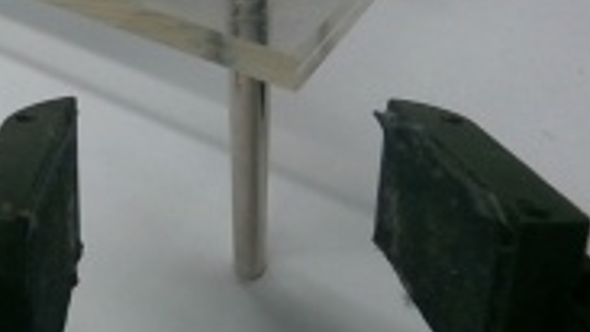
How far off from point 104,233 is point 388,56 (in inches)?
2.92

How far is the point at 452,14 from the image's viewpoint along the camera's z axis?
0.17 m

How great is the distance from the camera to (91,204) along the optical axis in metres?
0.15

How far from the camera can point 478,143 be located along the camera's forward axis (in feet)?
0.28

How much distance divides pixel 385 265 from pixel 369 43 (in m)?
0.06

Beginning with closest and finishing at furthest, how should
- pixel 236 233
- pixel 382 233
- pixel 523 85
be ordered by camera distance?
pixel 382 233 < pixel 236 233 < pixel 523 85

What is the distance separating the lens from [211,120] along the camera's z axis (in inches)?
6.16

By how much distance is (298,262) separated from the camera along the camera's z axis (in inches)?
5.36

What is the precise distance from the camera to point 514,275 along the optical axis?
7.3 centimetres

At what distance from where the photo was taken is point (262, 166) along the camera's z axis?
0.364 feet

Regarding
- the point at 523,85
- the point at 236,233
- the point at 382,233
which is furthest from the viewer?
the point at 523,85

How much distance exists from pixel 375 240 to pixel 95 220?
0.222 ft

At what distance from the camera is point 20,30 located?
0.18 m

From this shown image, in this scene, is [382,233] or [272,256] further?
[272,256]

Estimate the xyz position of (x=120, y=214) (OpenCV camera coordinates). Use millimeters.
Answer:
(-37, 10, 144)

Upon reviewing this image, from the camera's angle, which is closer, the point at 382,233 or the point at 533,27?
the point at 382,233

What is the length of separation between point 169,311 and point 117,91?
0.06 m

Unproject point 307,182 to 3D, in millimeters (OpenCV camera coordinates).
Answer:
(2, 3, 146)

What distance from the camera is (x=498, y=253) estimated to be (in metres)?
0.07

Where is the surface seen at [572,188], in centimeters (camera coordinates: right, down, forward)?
(5.0, 0.4, 14.1)

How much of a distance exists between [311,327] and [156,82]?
7.0 cm
